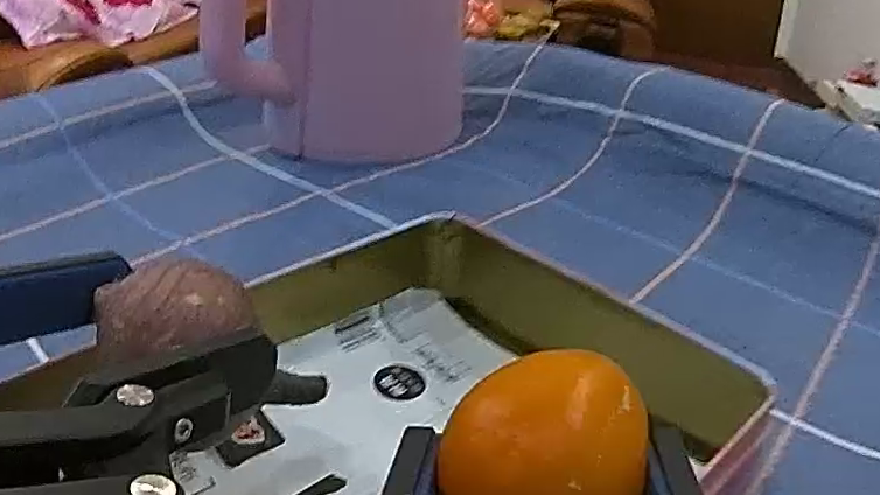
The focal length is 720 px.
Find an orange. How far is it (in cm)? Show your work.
Location: (545, 473)
Edges: (437, 462), (647, 462)
Size in the image = 647 − 437 = 210 px
True size ≈ 3.2 cm
Depth = focal length × true size ÷ size in the image = 720 × 3.2 ÷ 210 = 11.0 cm
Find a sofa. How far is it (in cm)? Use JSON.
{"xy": [44, 65], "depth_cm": 161.1}
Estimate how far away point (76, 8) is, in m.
1.870
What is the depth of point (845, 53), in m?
3.137
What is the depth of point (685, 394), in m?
0.227
